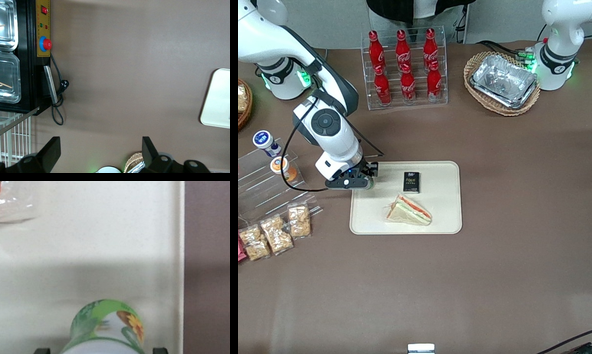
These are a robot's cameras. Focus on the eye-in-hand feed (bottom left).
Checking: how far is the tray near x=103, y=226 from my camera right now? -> 0.221 meters
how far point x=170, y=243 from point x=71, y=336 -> 0.098 meters
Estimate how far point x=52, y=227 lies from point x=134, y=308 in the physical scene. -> 0.088 meters
